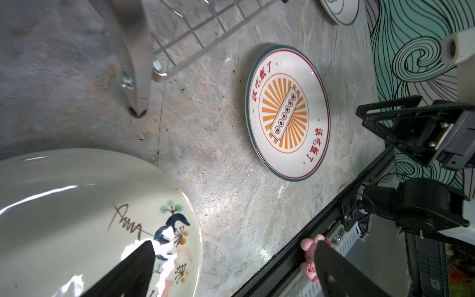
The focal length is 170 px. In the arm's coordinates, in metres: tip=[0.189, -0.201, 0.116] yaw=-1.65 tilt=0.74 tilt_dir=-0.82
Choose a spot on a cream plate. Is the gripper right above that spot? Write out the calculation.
Cream plate: at (287, 112)
Spot straight below the gripper: (185, 210)
Gap right in the image ≈ 0.181 m
Gap up in the image ≈ 0.126 m
Image right, in the arm's axes = (cos(yaw), sin(yaw)) = (cos(-1.65), sin(-1.65)) = (-0.079, -0.997)
Image up, in the arm's axes = (-sin(yaw), cos(yaw)) = (0.997, -0.079)
Move = gap right × image right + gap up × image up = 0.181 × (-0.079, -0.997) + 0.126 × (0.997, -0.079) = (0.111, -0.190) m
Target = tip + move = (0.189, -0.201) + (0.111, -0.190) = (0.300, -0.391) m
Distance to move = √(0.111² + (-0.190)²) = 0.220 m
Lined up (within 0.02 m)? 0.220 ≥ 0.02, so no
